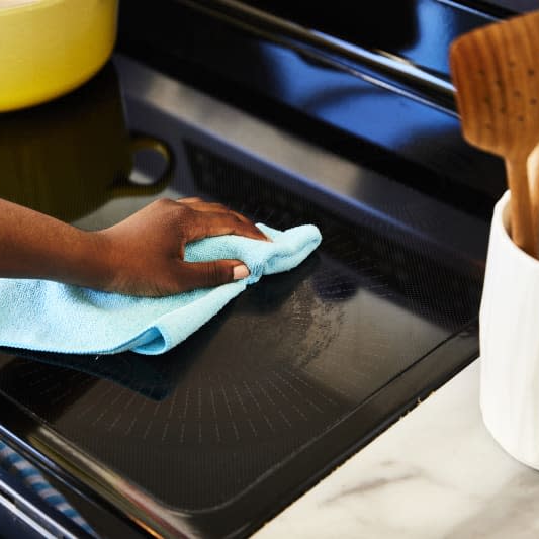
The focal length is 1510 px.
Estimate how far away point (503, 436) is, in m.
1.137
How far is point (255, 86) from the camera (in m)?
1.602
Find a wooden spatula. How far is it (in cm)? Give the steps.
Location: (511, 98)
Edges: (509, 19), (521, 248)
Apparent size = sqrt((521 - 509)^2 + (248 - 19)^2) = 229 px
True size: about 14.5 cm
Distance from the camera = focal length * true size / apparent size = 1510 * 14.5 / 229 = 95.6 cm
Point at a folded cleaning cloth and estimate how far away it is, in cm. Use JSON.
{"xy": [125, 312], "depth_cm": 126.8}
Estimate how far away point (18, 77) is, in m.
1.539
